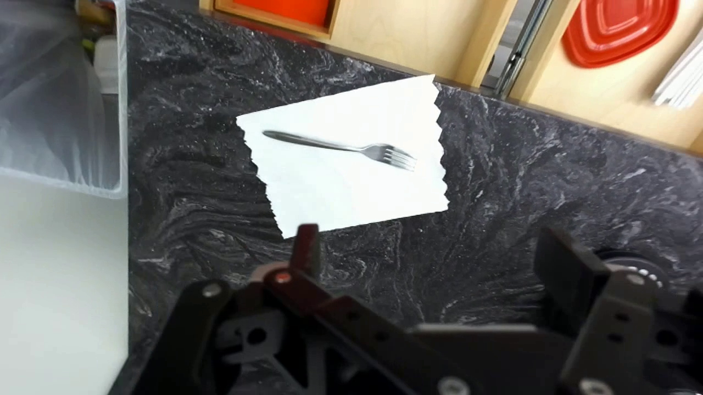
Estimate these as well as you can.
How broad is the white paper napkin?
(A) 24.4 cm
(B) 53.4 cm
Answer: A
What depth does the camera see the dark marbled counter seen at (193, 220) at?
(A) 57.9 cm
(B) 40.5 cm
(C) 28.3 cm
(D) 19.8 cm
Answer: A
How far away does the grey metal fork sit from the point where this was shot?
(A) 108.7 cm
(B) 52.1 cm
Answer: B
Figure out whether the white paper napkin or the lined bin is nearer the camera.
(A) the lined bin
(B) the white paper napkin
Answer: B
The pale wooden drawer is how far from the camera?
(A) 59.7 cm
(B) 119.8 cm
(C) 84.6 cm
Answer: A
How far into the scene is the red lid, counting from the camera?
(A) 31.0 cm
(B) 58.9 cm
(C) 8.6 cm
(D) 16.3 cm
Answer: B
